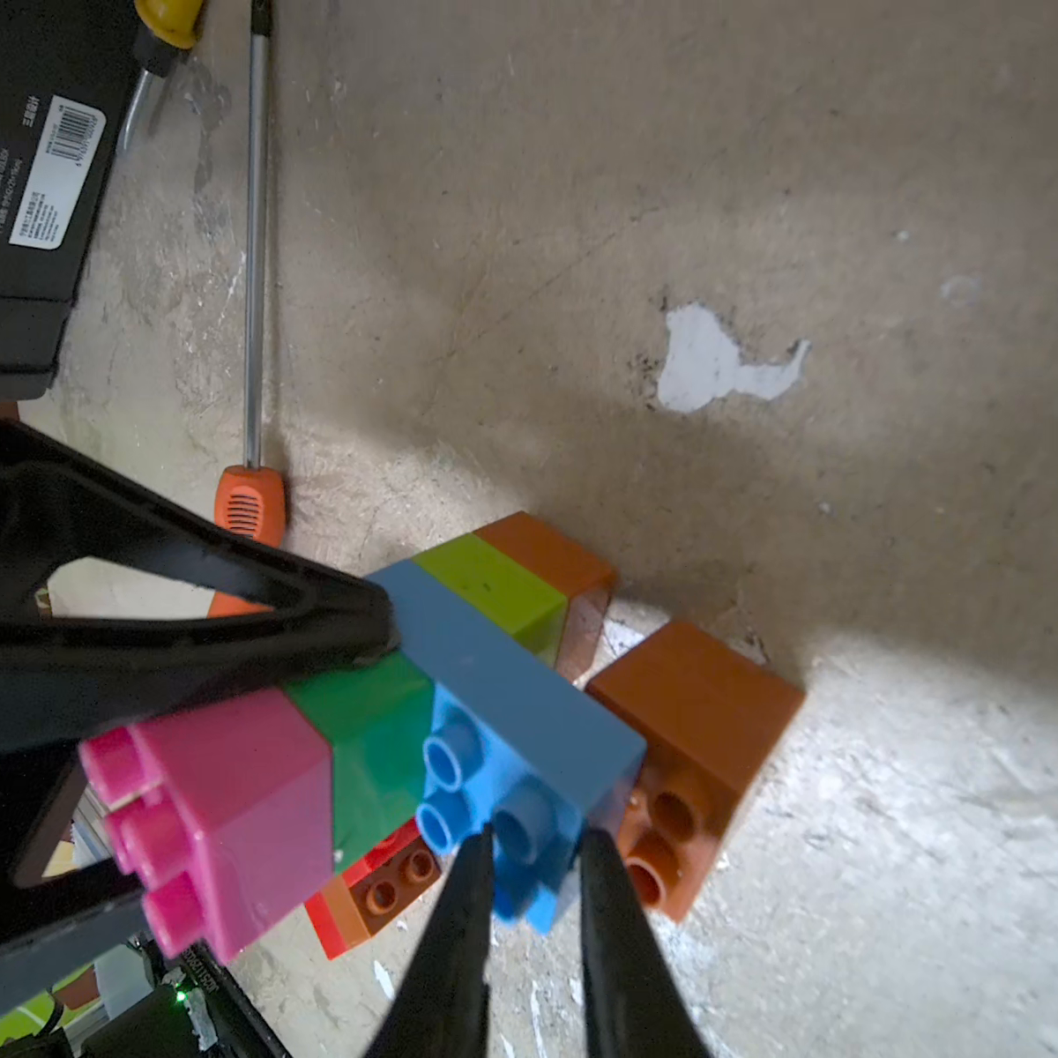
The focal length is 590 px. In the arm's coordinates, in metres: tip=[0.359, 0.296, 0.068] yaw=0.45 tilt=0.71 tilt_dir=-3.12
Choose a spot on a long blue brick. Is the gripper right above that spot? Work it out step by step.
Long blue brick: pixel (512, 688)
Going straight down, the gripper lands at: (535, 865)
Gap right in the image ≈ -0.011 m
Gap up in the image ≈ 0.022 m
Image right, in the arm's axes = (cos(yaw), sin(yaw)) = (cos(0.45), sin(0.45)) = (0.900, 0.435)
Image up, in the arm's axes = (-sin(yaw), cos(yaw)) = (-0.435, 0.900)
Move = gap right × image right + gap up × image up = -0.011 × (0.900, 0.435) + 0.022 × (-0.435, 0.900) = (-0.019, 0.015) m
Goal = tip + move = (0.359, 0.296) + (-0.019, 0.015) = (0.340, 0.311) m
Length of the move = √((-0.019)² + 0.015²) = 0.024 m
Lined up (within 0.02 m)? 0.024 ≥ 0.02, so no
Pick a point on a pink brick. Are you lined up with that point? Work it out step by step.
Pink brick: pixel (238, 804)
Going straight down, the gripper lands at: (535, 865)
Gap right in the image ≈ -0.024 m
Gap up in the image ≈ 0.017 m
Image right, in the arm's axes = (cos(yaw), sin(yaw)) = (cos(0.45), sin(0.45)) = (0.900, 0.435)
Image up, in the arm's axes = (-sin(yaw), cos(yaw)) = (-0.435, 0.900)
Move = gap right × image right + gap up × image up = -0.024 × (0.900, 0.435) + 0.017 × (-0.435, 0.900) = (-0.029, 0.005) m
Goal = tip + move = (0.359, 0.296) + (-0.029, 0.005) = (0.330, 0.301) m
Length of the move = √((-0.029)² + 0.005²) = 0.029 m
Lined up (within 0.02 m)? 0.029 ≥ 0.02, so no
